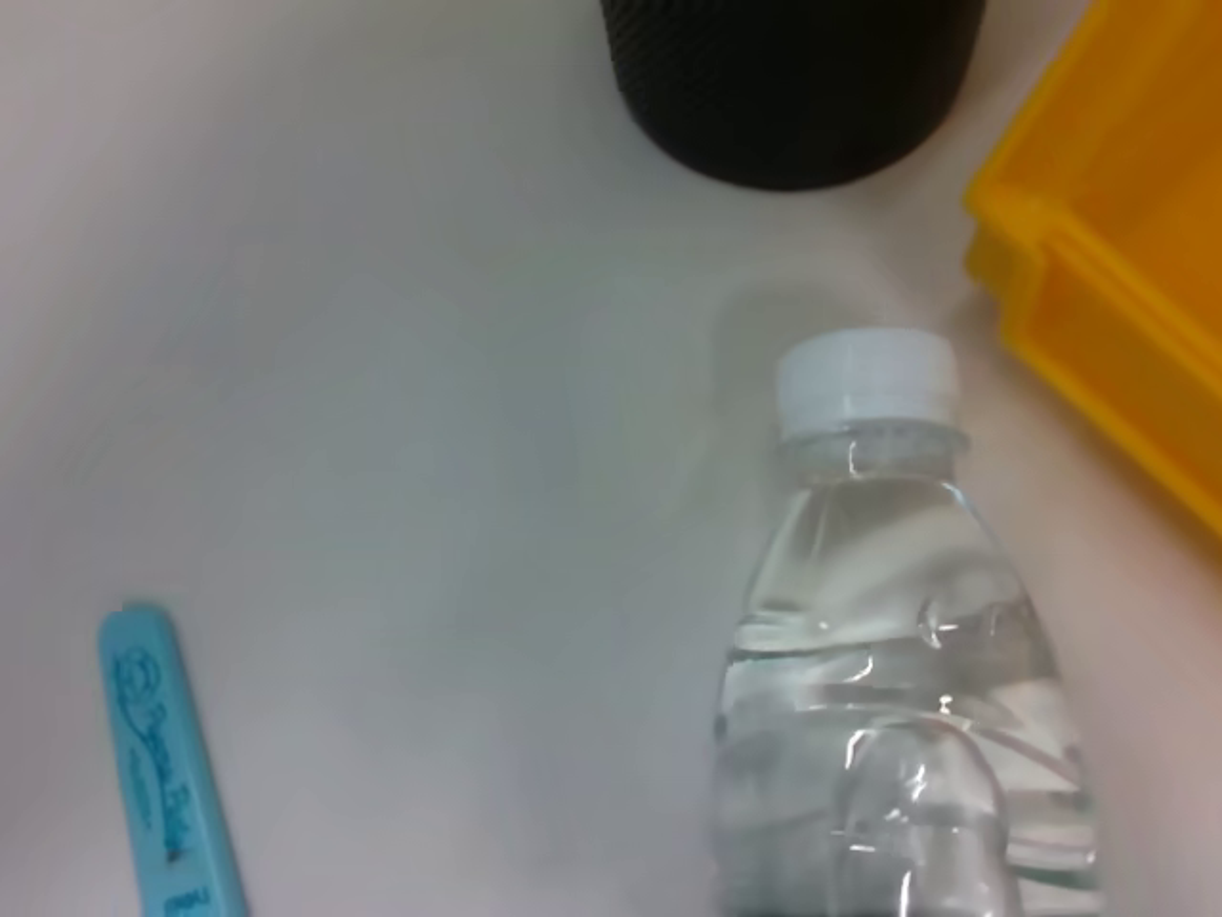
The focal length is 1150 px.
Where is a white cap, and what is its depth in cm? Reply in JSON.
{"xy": [905, 390], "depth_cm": 19.8}
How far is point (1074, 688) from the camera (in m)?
0.217
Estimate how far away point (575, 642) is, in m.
0.229
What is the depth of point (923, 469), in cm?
19.9
